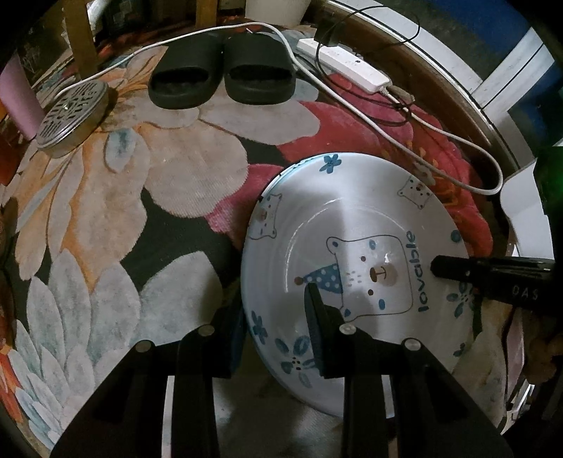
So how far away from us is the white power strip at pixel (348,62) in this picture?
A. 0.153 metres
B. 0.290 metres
B
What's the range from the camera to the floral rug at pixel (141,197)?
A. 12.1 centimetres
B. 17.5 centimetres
B
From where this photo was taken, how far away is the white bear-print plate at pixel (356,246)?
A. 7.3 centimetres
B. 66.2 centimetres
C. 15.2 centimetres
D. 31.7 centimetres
C
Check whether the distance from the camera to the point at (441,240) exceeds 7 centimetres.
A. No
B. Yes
B
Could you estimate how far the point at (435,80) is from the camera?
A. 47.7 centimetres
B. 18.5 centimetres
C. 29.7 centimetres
C
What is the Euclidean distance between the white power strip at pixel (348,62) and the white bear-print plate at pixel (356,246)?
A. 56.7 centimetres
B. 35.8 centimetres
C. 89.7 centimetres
B
